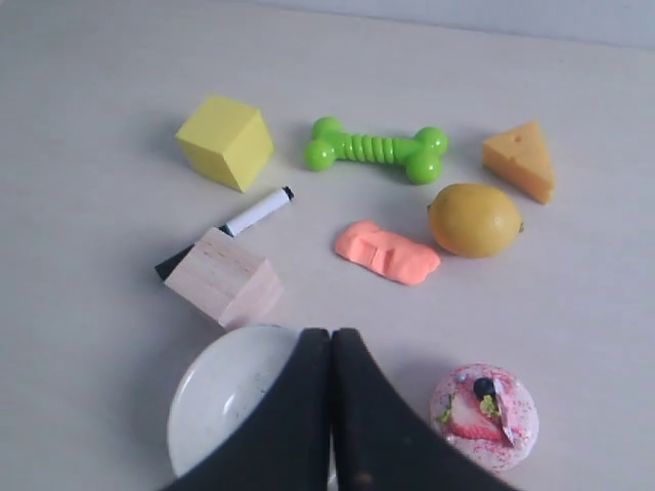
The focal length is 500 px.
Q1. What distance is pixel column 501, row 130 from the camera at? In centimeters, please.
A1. 49.2cm.

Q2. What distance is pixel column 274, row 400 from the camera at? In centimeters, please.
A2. 8.4cm.

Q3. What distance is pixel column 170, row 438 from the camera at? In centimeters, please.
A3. 34.3cm.

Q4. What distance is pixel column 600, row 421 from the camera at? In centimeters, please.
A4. 34.9cm.

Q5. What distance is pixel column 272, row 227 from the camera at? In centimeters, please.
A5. 48.3cm.

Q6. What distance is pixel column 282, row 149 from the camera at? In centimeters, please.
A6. 53.3cm.

